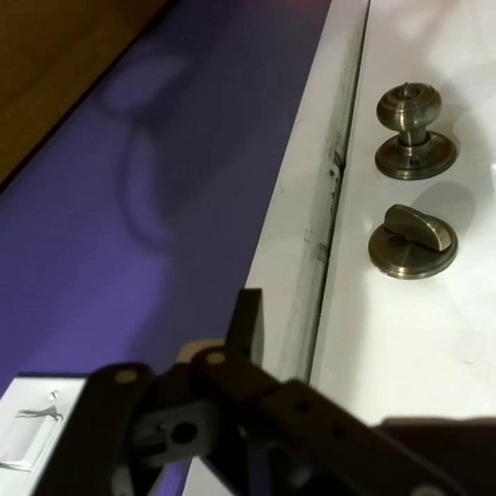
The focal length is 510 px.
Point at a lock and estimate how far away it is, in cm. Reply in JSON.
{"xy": [413, 244], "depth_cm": 35.0}
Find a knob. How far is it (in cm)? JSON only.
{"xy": [410, 127], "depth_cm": 39.9}
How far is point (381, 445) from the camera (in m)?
0.08
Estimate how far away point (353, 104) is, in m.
0.53
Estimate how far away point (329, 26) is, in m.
0.65
